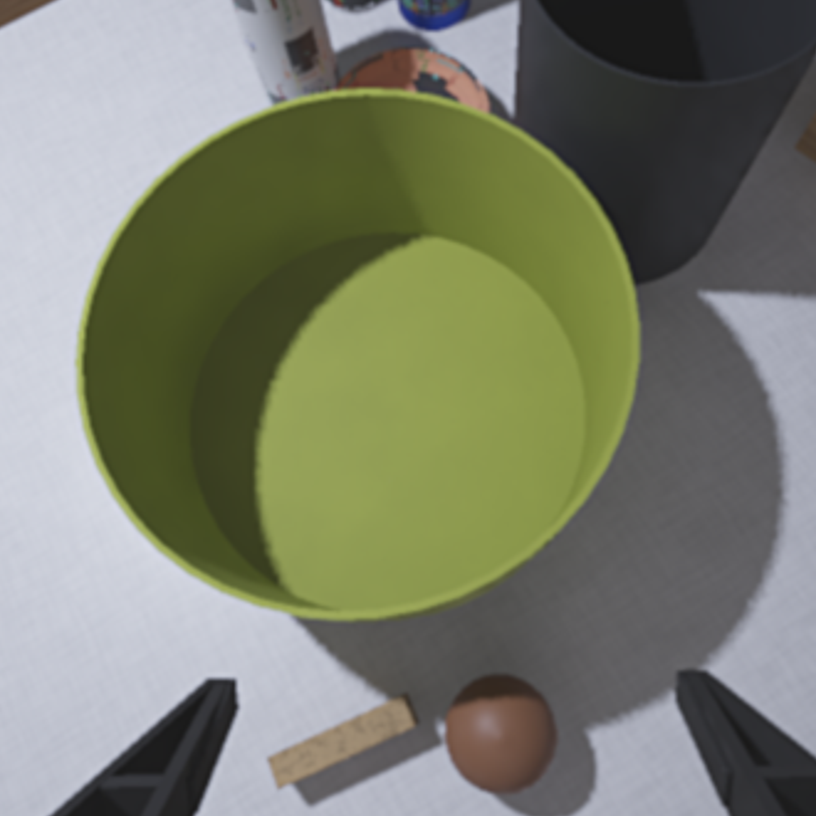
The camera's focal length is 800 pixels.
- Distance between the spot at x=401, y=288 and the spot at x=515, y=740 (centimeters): 27.2 centimetres
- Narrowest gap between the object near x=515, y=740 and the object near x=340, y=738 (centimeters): 1.5 centimetres
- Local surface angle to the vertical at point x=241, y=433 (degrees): 90 degrees
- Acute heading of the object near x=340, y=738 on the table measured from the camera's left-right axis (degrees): 23 degrees
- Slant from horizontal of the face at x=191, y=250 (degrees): 89 degrees
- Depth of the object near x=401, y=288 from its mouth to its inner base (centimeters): 13.1 centimetres
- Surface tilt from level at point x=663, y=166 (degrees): 90 degrees
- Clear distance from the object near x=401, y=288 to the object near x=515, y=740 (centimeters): 3.7 centimetres
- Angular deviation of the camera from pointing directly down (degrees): 17 degrees
